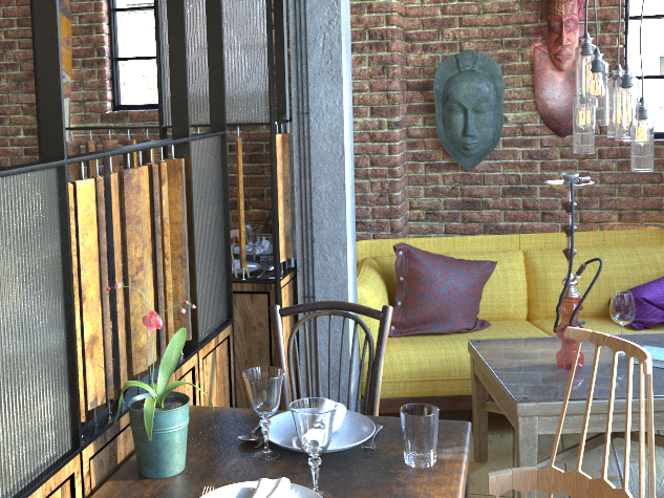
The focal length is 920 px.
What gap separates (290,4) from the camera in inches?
140

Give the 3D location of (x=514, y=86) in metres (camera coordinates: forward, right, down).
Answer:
(4.90, 0.96, -0.86)

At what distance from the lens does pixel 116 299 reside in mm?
2108

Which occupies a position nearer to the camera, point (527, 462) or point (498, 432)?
point (527, 462)

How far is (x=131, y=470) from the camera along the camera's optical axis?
2.06 meters

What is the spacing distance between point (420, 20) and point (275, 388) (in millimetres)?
3300

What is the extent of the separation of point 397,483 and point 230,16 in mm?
1986

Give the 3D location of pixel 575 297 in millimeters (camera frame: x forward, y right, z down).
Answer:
(3399, 868, 168)

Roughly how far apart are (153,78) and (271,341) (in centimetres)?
247

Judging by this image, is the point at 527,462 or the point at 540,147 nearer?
the point at 527,462

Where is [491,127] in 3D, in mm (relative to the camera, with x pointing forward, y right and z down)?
(4900, 837, -643)

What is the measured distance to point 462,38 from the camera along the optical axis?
491 cm

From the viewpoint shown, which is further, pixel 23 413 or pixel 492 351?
pixel 492 351

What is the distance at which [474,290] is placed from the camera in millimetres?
4423

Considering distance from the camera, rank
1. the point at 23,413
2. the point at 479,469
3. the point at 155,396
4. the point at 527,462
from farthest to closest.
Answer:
1. the point at 479,469
2. the point at 527,462
3. the point at 155,396
4. the point at 23,413

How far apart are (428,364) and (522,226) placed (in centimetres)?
127

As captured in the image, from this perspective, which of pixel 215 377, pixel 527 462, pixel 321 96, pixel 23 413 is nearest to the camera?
pixel 23 413

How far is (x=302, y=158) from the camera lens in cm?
364

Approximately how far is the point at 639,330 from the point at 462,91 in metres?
1.47

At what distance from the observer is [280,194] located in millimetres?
3592

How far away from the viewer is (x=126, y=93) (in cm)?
546

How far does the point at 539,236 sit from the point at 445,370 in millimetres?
1092

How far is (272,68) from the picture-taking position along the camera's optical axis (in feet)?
11.0
